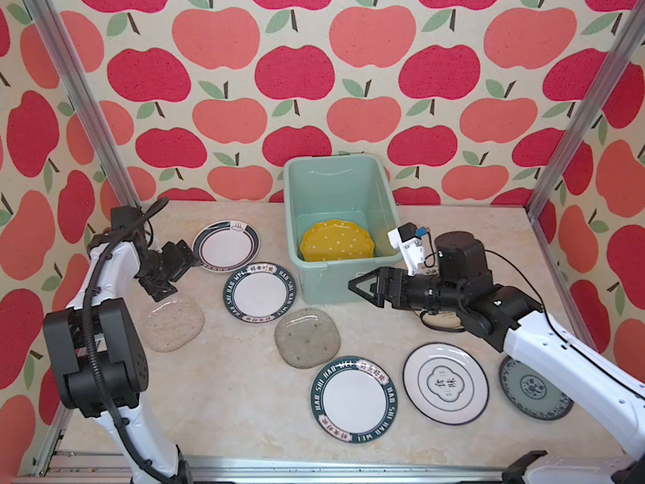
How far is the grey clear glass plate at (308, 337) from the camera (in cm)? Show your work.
True size ≈ 14.9 cm
Endpoints: (275, 337), (340, 337)
Size in pixels = 340 - 275 = 65 px
Focal length ≈ 420 px
Depth = focal length · true size / size in pixels = 420 · 14.9 / 65 = 96.3 cm
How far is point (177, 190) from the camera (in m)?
1.227
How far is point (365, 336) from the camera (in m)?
0.974
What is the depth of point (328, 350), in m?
0.949
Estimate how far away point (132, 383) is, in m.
0.513
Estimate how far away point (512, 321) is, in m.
0.544
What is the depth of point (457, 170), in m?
1.181
